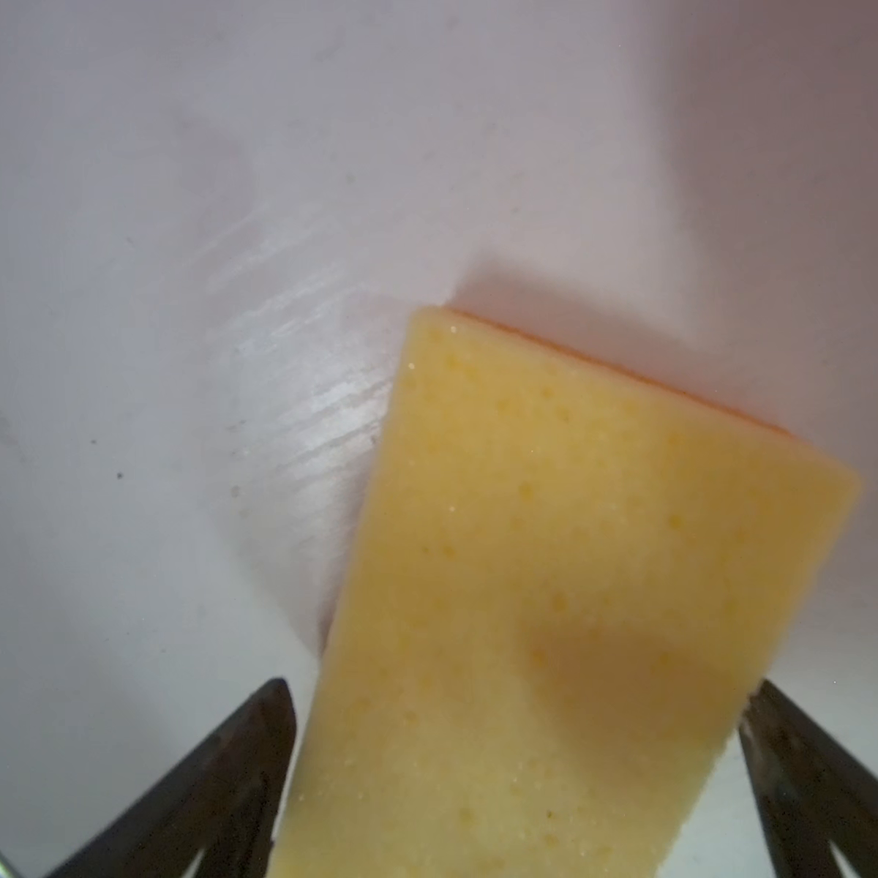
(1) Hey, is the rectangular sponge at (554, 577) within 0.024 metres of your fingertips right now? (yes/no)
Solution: no
